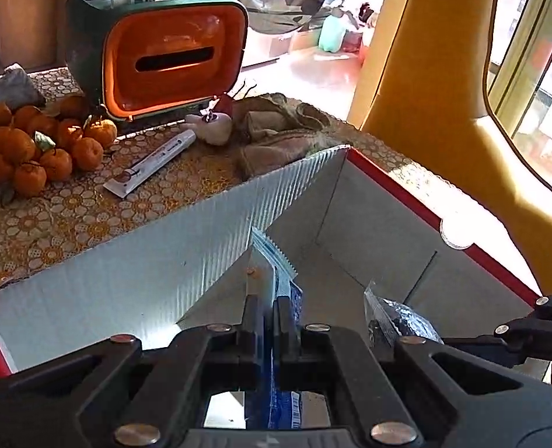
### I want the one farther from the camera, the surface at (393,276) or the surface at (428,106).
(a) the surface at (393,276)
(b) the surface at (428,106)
b

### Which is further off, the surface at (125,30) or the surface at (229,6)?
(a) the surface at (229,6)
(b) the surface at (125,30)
a

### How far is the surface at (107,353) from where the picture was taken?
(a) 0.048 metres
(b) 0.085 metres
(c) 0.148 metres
b

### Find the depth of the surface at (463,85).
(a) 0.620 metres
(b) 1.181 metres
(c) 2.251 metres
a

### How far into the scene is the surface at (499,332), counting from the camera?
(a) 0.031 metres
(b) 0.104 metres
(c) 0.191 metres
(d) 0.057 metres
c

